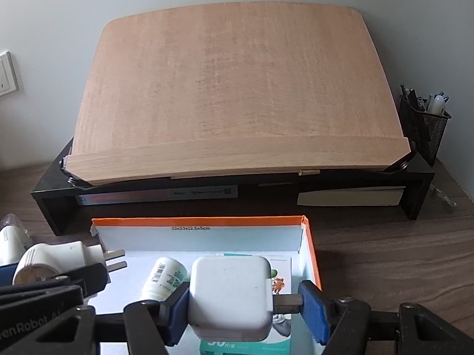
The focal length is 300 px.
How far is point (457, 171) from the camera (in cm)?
55.0
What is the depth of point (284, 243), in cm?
30.0
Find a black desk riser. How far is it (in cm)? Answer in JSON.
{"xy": [418, 181], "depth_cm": 31.2}
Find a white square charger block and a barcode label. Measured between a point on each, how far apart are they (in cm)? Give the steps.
White square charger block: at (229, 298), depth ≈ 12.2 cm
Barcode label: at (164, 276), depth ≈ 25.4 cm
Gap in the image plane ≈ 6.8 cm
Depth gap = 25.4 - 12.2 = 13.2 cm
Straight-line distance = √(gap in the image plane² + depth gap²) = √(6.8² + 13.2²) = 14.8 cm
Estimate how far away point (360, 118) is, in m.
0.301
